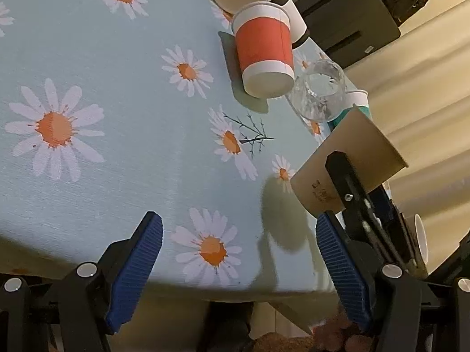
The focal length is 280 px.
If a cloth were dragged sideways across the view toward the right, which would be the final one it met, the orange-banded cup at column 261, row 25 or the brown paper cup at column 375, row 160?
the brown paper cup
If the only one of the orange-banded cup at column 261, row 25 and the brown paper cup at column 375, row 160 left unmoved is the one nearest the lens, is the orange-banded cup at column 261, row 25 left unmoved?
no
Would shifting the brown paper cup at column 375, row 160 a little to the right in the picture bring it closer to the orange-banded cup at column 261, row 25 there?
no
